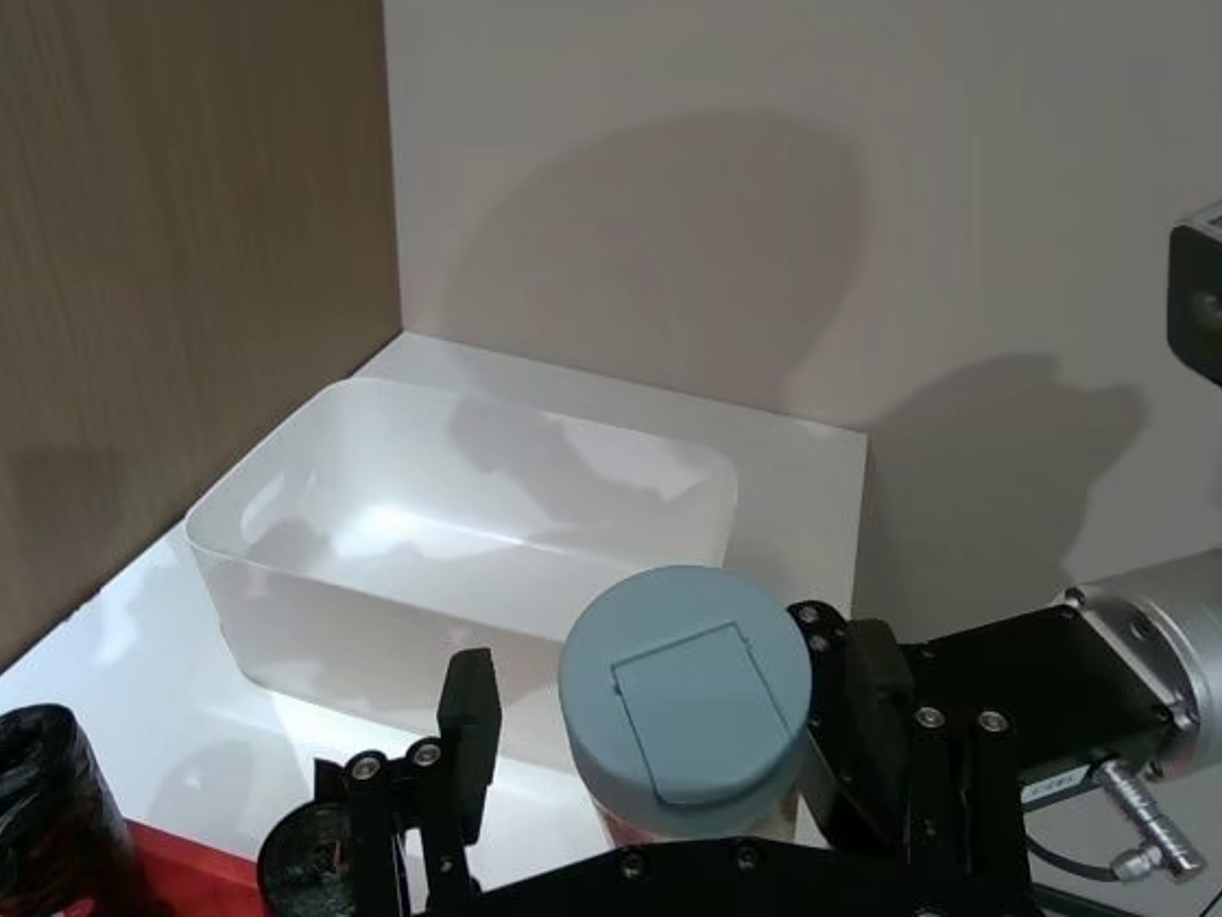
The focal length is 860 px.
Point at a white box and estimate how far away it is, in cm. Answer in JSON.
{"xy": [406, 525], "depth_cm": 65.9}
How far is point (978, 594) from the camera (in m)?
0.871
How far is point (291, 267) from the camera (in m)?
0.712
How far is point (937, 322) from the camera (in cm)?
75.0
